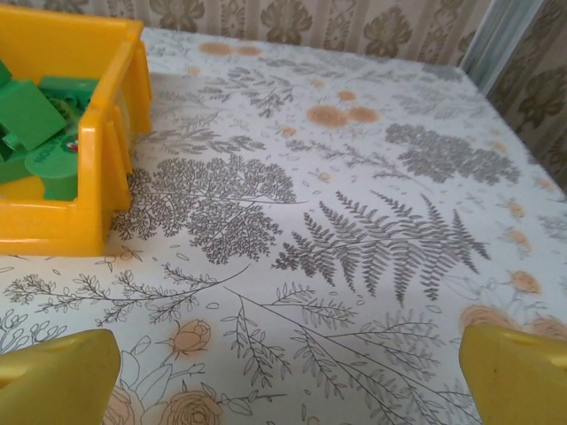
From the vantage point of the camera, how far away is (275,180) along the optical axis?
10.76 inches

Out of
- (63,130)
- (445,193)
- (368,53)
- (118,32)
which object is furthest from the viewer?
(368,53)

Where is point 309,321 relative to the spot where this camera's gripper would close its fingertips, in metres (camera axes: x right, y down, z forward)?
(0.012, 0.026, 0.102)

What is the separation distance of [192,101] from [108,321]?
227mm

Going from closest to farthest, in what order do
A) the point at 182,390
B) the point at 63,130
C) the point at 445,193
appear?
the point at 182,390 < the point at 63,130 < the point at 445,193

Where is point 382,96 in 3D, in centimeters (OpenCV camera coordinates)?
(11.1, -13.4, 39.7)

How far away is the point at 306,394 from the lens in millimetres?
169

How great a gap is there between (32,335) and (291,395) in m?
0.132

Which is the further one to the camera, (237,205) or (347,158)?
(347,158)

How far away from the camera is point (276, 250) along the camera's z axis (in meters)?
0.227

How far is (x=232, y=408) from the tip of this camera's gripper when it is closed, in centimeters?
9.2

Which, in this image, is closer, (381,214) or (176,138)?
(381,214)

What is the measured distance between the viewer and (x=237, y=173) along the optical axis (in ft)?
0.896

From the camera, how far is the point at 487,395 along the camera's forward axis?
0.083 m

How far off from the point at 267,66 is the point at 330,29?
0.422ft

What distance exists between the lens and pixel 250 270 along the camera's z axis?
21.4 cm

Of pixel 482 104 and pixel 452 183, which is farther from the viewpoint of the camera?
pixel 482 104

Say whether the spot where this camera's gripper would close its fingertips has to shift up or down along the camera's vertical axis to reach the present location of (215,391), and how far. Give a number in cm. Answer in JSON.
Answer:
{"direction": "down", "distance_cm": 5.0}

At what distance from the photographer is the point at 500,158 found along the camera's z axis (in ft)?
1.122

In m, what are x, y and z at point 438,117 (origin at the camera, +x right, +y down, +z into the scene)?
(0.169, -0.105, 0.381)

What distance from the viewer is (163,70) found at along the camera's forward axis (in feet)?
1.215

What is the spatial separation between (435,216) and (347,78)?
226 mm

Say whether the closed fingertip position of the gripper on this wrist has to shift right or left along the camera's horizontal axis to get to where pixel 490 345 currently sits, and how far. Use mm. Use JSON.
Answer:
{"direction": "right", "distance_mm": 48}

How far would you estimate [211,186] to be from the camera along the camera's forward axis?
0.260m

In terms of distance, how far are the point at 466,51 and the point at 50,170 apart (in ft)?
1.775

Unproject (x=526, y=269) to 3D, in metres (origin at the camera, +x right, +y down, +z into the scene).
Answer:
(0.172, 0.041, 0.244)

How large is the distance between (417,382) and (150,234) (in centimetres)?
17.9
